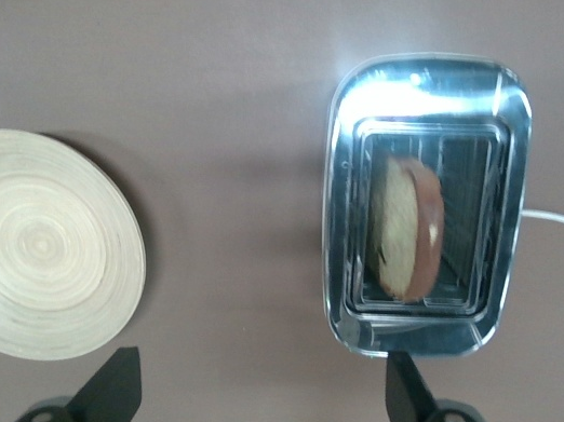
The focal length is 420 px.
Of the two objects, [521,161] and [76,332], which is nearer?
[521,161]

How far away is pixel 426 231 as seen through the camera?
0.906 feet

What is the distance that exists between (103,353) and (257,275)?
257mm

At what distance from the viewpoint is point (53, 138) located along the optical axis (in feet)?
1.730

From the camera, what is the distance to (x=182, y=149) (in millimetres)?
516

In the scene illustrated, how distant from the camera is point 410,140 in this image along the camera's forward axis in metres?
0.320

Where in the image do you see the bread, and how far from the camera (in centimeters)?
[405, 228], 29.7 centimeters

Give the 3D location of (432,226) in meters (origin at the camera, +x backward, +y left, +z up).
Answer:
(-0.275, -0.100, -0.010)

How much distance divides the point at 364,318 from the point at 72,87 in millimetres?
432

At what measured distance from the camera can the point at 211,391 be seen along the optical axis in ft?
1.968

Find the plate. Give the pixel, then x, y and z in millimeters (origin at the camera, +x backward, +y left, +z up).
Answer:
(34, 244), at (-559, 327, -44)

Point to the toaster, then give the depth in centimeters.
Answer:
(428, 87), 30.2 centimeters

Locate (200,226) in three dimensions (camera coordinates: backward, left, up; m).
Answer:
(-0.539, 0.104, -0.019)

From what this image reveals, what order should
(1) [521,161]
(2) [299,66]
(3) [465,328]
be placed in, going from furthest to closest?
1. (2) [299,66]
2. (3) [465,328]
3. (1) [521,161]

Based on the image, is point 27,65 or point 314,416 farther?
point 314,416

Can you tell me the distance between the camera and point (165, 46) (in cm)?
48.7

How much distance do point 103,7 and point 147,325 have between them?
406 millimetres

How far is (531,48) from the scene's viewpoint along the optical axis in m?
0.454

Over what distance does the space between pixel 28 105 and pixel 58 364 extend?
0.364m

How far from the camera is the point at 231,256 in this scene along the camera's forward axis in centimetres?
54.5
